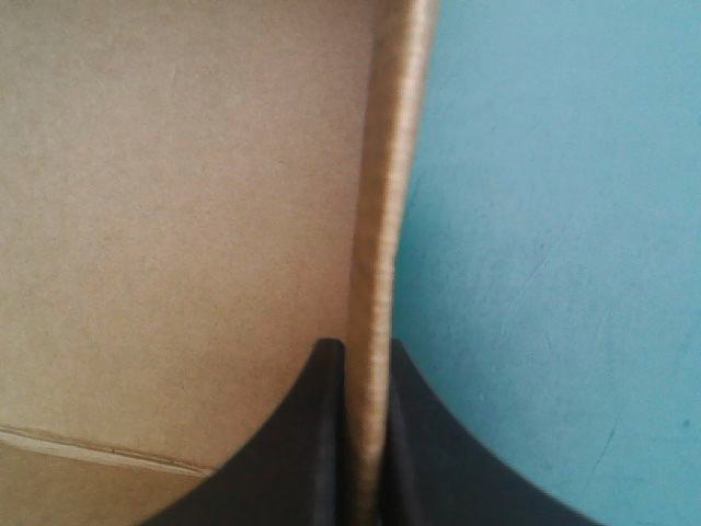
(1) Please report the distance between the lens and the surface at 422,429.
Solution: 3.3 in
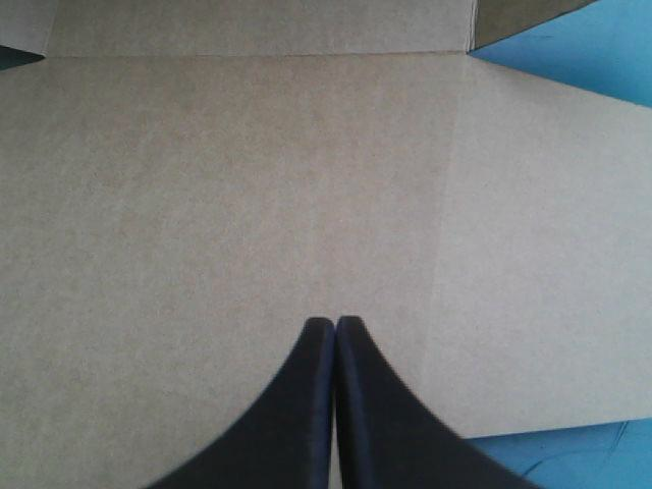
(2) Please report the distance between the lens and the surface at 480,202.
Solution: 9.8 in
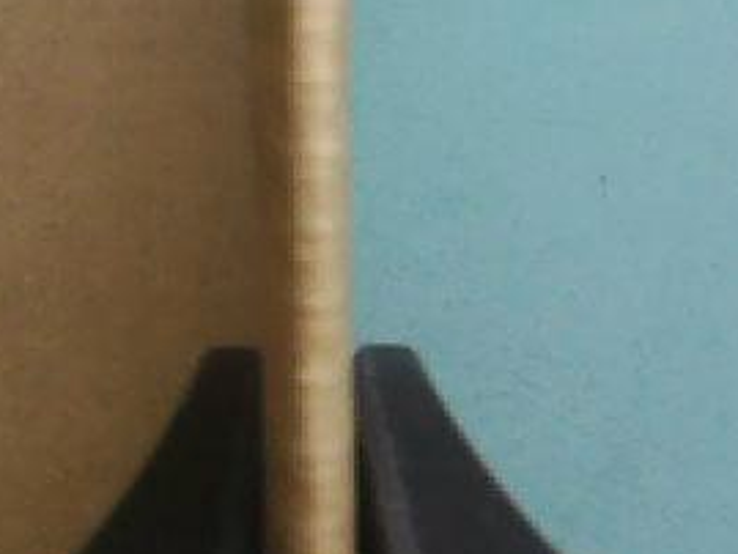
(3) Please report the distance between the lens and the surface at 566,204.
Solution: 17.9 in
